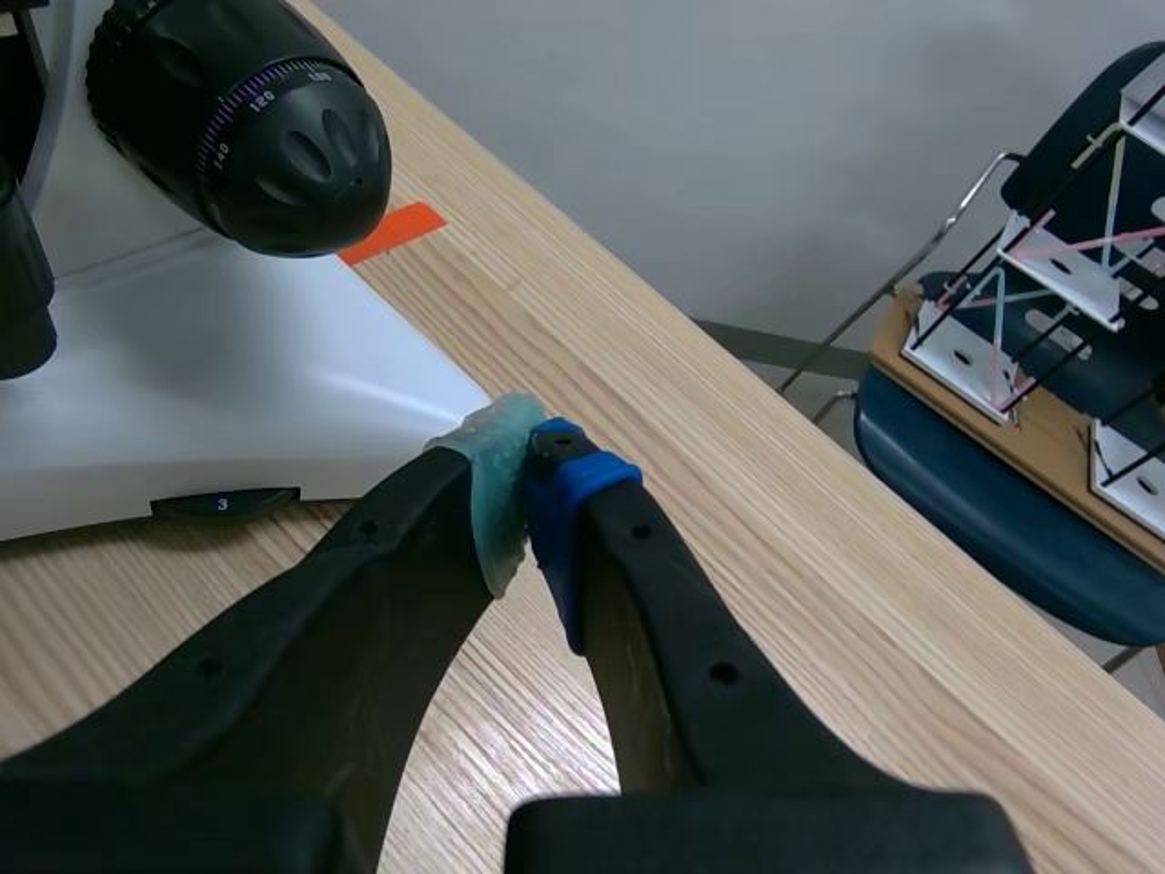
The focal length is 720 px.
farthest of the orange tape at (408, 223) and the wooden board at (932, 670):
orange tape
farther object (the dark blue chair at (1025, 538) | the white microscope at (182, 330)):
dark blue chair
